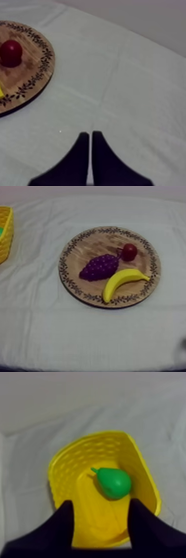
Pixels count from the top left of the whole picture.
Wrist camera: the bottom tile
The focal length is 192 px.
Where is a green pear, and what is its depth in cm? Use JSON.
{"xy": [113, 482], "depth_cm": 42.8}
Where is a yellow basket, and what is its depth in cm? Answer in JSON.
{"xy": [145, 483], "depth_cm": 36.9}
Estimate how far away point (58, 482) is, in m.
0.429
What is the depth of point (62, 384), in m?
0.511
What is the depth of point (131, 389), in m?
0.574
